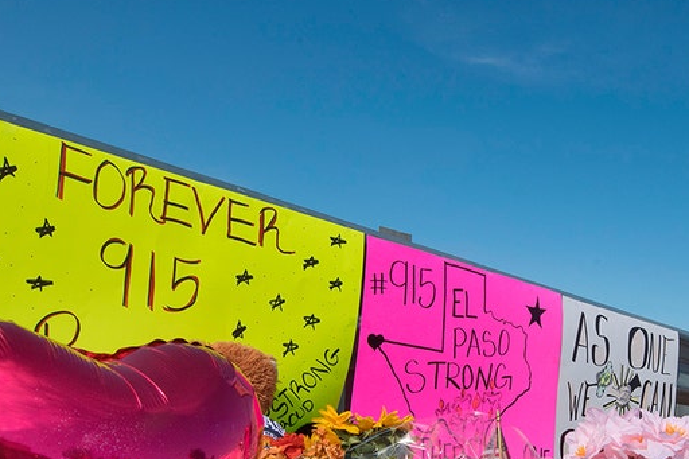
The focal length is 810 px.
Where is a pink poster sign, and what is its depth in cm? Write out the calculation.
Pixel: (458, 350)
Edges: (366, 280), (555, 426)
Size in the image = sqrt((555 - 366)^2 + (426 - 280)^2) = 239 px
Physical size ≈ 50.3 cm
Depth = focal length * physical size / size in the image = 810 * 50.3 / 239 = 170.5 cm
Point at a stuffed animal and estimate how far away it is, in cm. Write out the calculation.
Pixel: (253, 370)
Edges: (230, 341), (280, 431)
Size in the image = sqrt((280 - 230)^2 + (431 - 341)^2) = 103 px
Physical size ≈ 16.6 cm
Depth = focal length * physical size / size in the image = 810 * 16.6 / 103 = 130.5 cm
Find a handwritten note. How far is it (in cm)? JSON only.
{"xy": [154, 261], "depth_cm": 127.2}
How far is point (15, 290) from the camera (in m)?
1.14
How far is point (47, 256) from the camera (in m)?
1.17
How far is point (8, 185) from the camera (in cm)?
114.4
